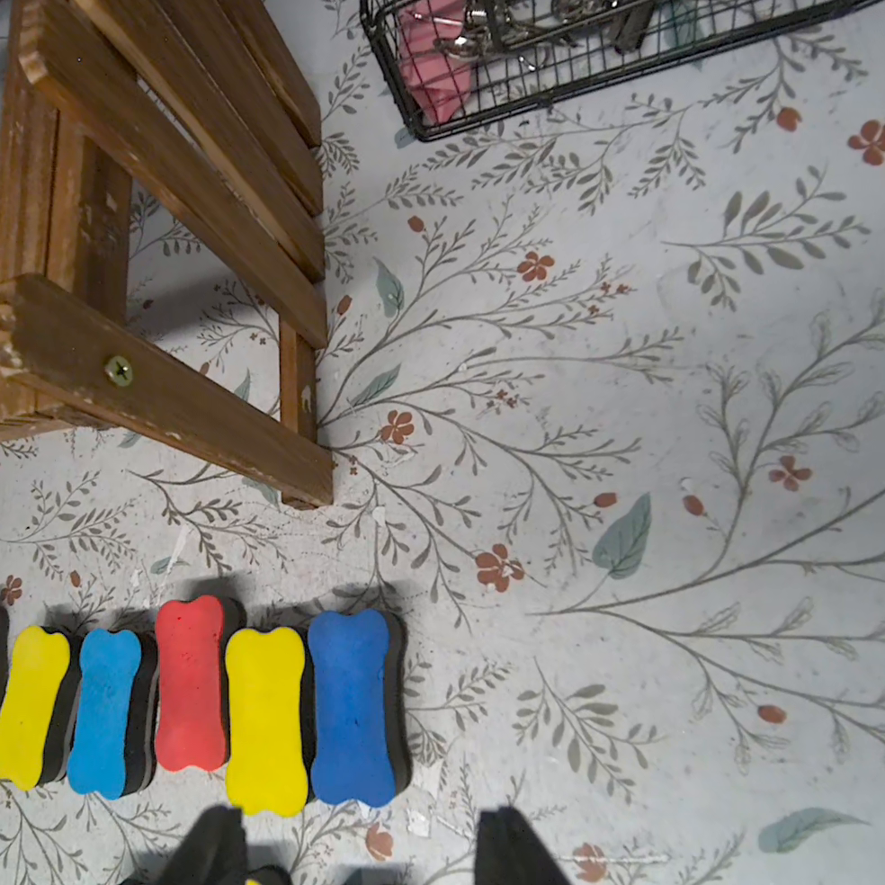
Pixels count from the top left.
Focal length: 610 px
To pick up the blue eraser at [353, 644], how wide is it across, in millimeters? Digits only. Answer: 36
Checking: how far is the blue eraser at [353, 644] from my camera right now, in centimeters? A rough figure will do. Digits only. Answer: 25
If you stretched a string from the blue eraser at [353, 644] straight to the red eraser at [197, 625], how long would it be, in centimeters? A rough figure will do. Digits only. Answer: 8
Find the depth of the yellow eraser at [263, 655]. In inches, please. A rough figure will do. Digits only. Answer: 10
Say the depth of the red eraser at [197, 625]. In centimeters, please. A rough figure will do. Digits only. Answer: 28
